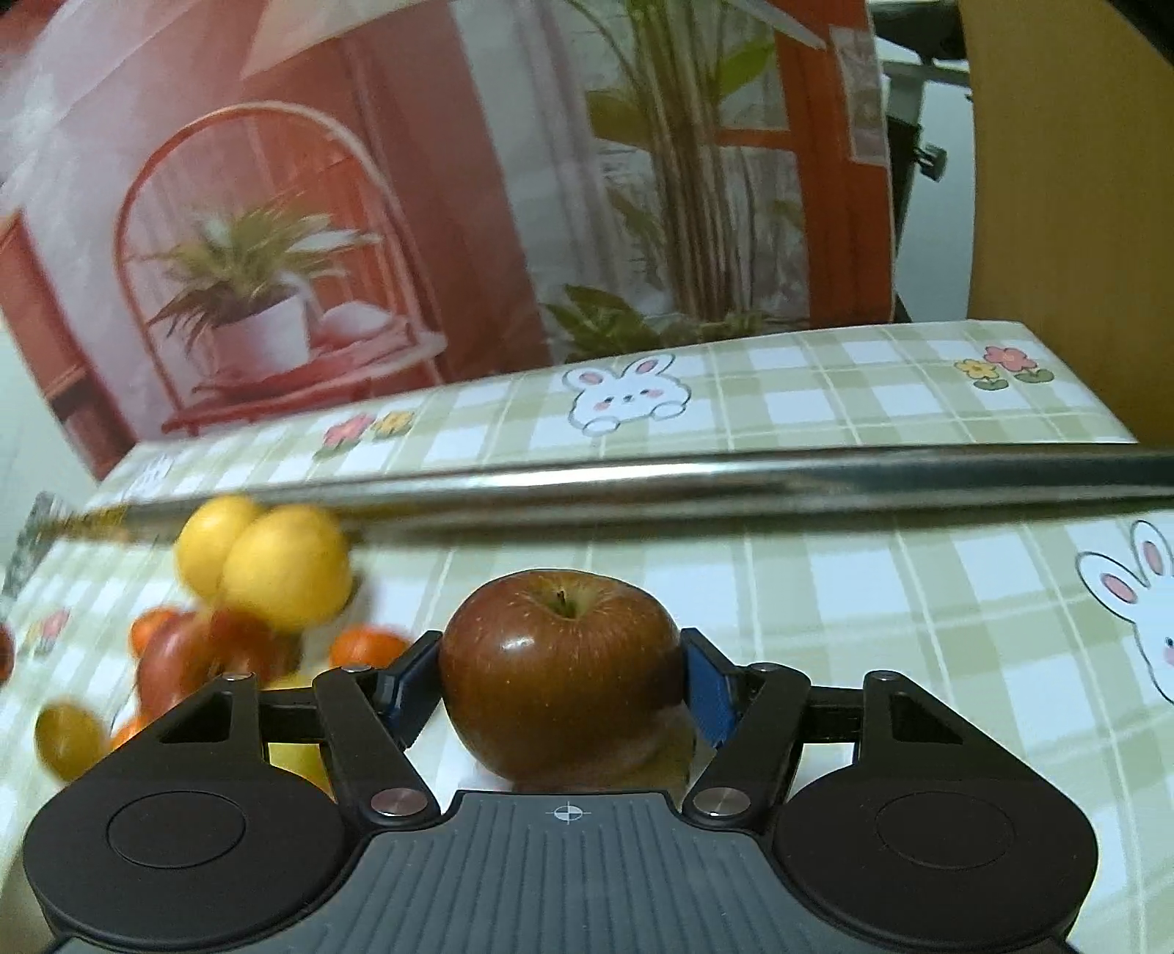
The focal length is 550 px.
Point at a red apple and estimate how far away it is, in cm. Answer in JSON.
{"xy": [560, 667], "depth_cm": 11.2}
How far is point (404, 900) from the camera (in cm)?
4.2
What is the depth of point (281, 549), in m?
0.206
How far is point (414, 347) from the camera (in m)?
0.579
